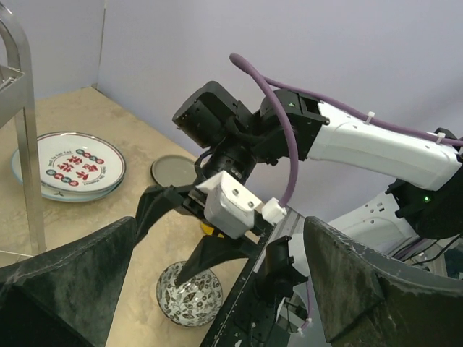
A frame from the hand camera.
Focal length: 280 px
Given the gripper's current pointing direction, how far ahead of the fingertips is the bowl located at (190, 305), in m? A rough figure will do.

0.09m

What distance along the pointing axis separates the jaws from the rack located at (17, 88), in m? A rough figure will do.

0.13m

Tell me the sideways distance I'd have to cover to line up with the rack. Answer in m. A rough figure will do.

0.17m left

In the left-right direction, how far is the bowl located at (190, 305) from the fingers, in m? A rough figure will do.

0.07m left

